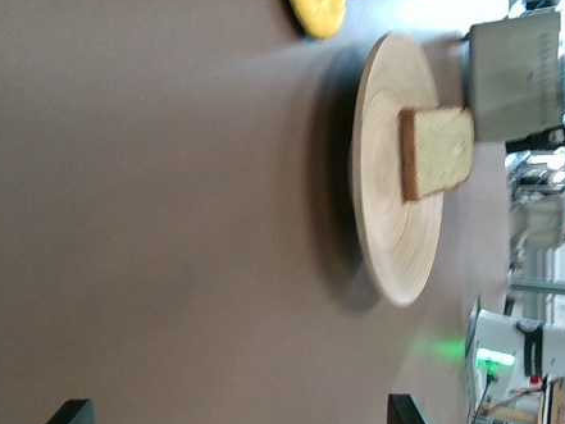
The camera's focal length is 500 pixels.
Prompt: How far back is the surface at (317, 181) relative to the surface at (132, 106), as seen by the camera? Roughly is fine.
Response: The gap is 190 mm.

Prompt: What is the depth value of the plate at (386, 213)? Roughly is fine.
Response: Approximately 579 mm.

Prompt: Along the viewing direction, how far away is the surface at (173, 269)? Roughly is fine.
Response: Depth: 304 mm.

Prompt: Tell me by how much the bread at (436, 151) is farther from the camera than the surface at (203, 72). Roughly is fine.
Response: Looks like 306 mm.

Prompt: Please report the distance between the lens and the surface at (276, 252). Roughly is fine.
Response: About 406 mm from the camera.

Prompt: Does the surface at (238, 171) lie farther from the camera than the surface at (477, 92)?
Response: No

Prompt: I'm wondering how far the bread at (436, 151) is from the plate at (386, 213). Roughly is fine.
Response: I'd say 119 mm.

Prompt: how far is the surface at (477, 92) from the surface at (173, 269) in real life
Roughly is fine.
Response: They're about 892 mm apart.

